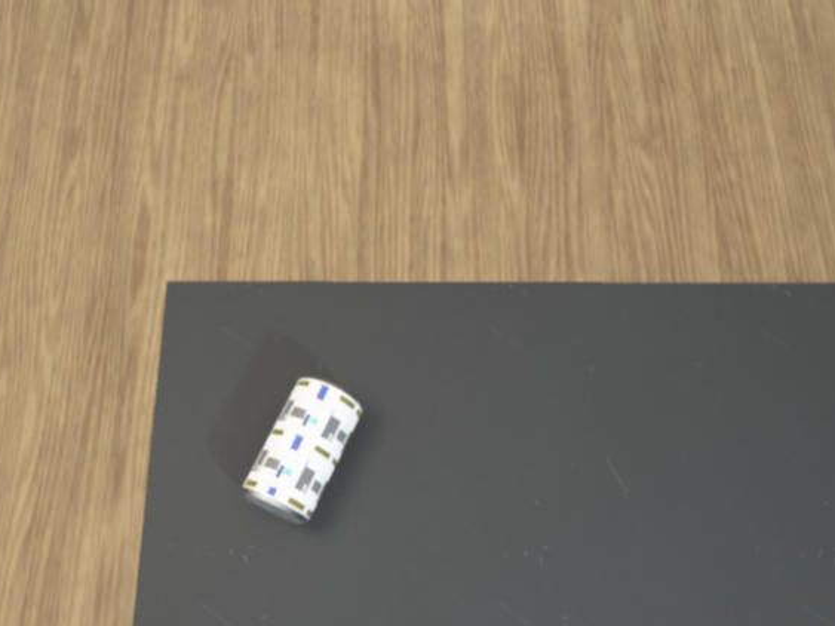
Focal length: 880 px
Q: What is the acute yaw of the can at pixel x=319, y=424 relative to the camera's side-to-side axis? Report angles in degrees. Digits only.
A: 66
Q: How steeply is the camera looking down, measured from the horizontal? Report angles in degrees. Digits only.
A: 66
